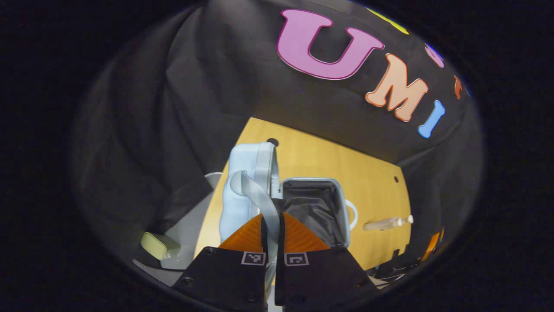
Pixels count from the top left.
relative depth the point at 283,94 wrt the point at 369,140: -0.106m
